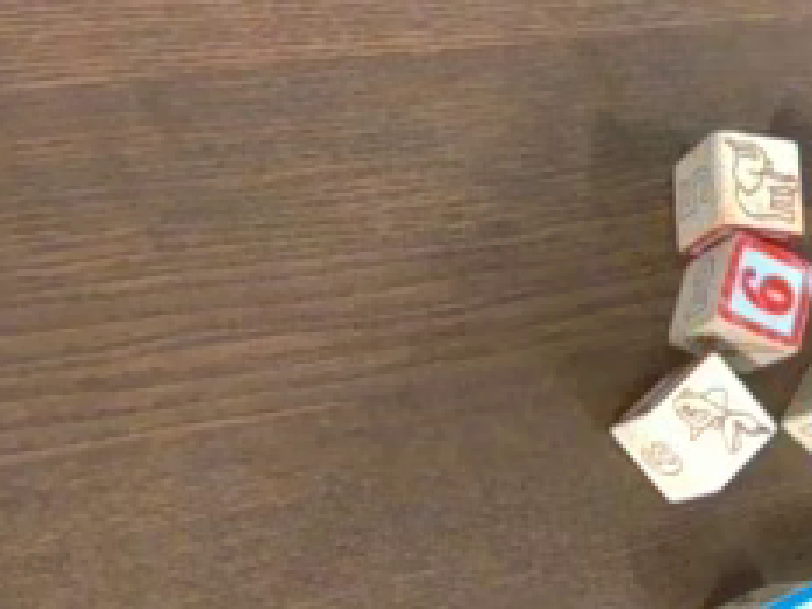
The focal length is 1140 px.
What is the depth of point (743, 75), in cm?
39.8
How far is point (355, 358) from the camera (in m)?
0.334
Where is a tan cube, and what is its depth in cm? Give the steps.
Pixel: (740, 169)
Edges: (677, 194), (799, 186)
Size in pixels = √((799 - 677)² + (194 - 186)²) = 122 px
True size ≈ 3.8 cm
Depth = focal length × true size / size in pixels = 1140 × 3.8 / 122 = 35.5 cm
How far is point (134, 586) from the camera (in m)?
0.303
